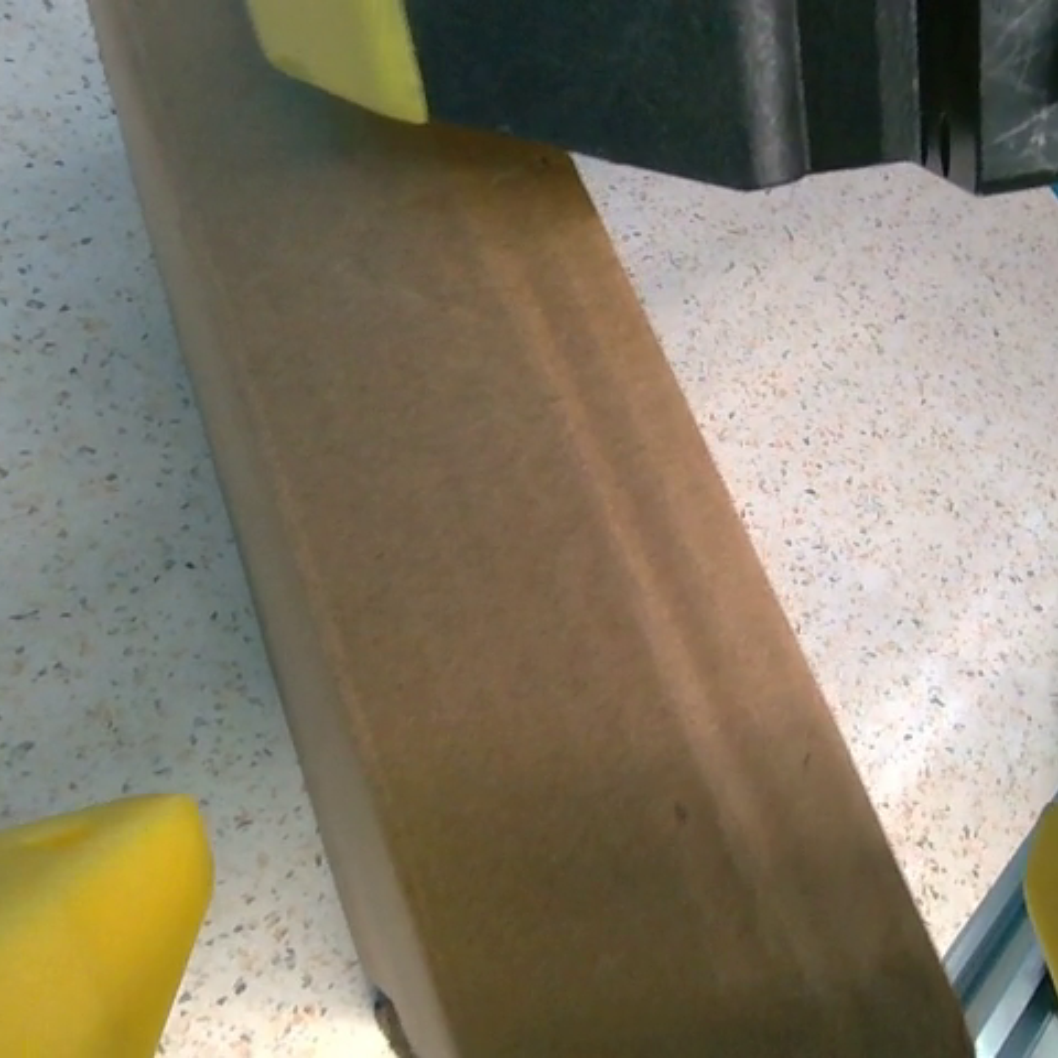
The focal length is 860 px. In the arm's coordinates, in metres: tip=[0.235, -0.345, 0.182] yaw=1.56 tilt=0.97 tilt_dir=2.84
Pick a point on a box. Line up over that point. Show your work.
Box: at (538, 618)
Spot straight below the gripper: (594, 847)
Gap right in the picture ≈ -0.008 m
Gap up in the picture ≈ 0.026 m
Picture right, in the arm's axes = (cos(yaw), sin(yaw)) = (cos(1.56), sin(1.56)) = (0.011, 1.000)
Picture up, in the arm's axes = (-sin(yaw), cos(yaw)) = (-1.000, 0.011)
Move = gap right * picture right + gap up * picture up = -0.008 * (0.011, 1.000) + 0.026 * (-1.000, 0.011) = (-0.026, -0.008) m
Target = tip + move = (0.235, -0.345) + (-0.026, -0.008) = (0.209, -0.353) m
Length of the move = sqrt((-0.026)^2 + (-0.008)^2) = 0.027 m
Lined up before the move (within 0.02 m)? 0.027 >= 0.02, so no
